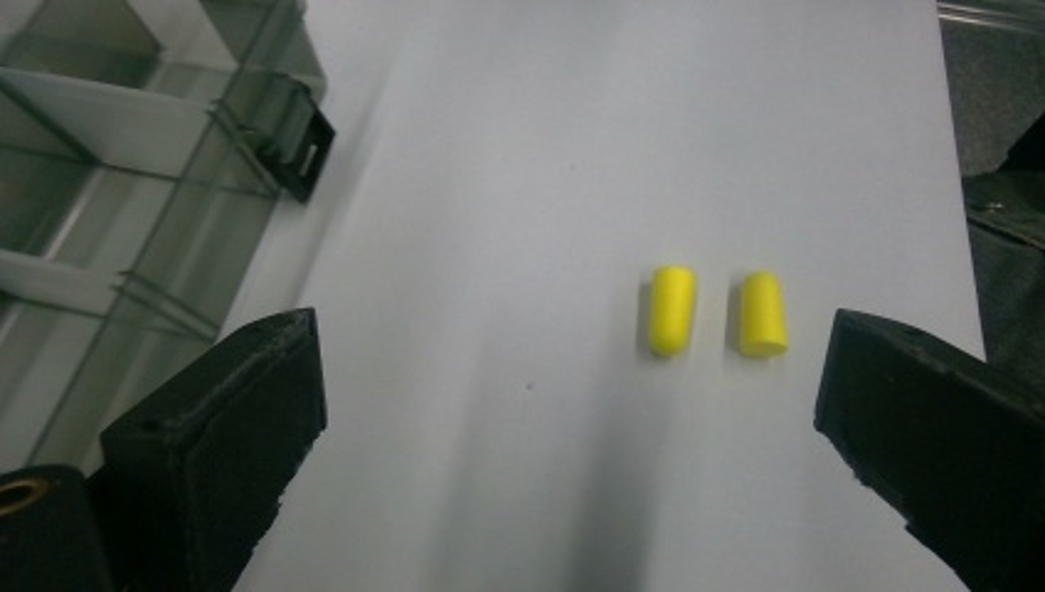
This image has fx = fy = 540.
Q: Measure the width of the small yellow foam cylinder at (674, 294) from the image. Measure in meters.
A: about 0.011 meters
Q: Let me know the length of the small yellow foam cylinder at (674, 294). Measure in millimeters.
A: about 25 millimeters
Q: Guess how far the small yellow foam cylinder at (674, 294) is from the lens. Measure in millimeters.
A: about 151 millimeters
